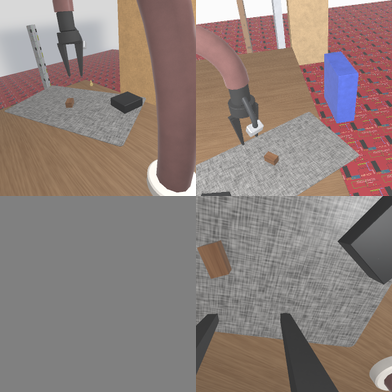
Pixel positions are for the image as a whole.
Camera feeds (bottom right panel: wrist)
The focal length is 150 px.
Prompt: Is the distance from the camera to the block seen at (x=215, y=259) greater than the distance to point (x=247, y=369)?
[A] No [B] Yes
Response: A

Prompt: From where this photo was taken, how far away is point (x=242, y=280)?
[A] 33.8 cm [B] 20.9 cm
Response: B

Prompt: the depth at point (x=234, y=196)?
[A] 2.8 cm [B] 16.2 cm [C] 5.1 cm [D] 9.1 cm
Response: B

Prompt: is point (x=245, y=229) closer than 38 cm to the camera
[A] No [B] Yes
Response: B

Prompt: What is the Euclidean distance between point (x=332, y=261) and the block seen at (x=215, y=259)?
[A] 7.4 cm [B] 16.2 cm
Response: B

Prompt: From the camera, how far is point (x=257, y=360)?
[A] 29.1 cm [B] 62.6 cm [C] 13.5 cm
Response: A

